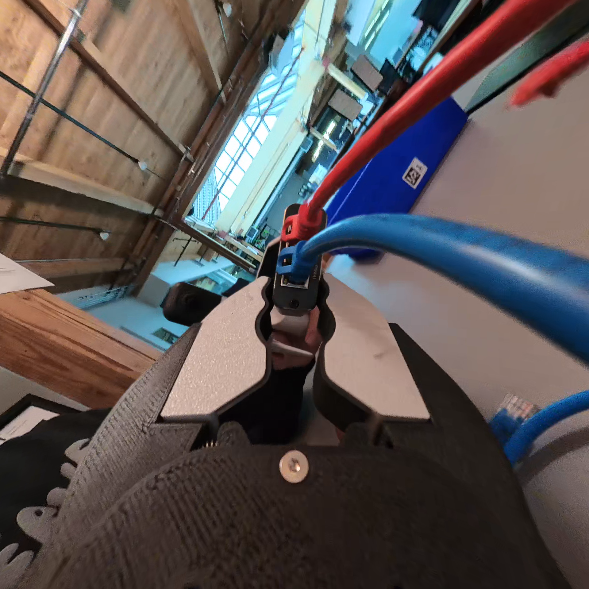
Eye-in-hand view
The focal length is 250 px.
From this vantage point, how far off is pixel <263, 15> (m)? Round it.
Looks like 4.30 m.

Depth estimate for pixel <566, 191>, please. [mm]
It's roughly 179 mm from the lens.

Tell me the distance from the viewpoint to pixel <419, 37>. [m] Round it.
I'd estimate 3.81 m.

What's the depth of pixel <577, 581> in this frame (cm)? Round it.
Estimated at 9 cm.

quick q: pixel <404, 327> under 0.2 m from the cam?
no

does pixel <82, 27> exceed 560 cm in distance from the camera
no

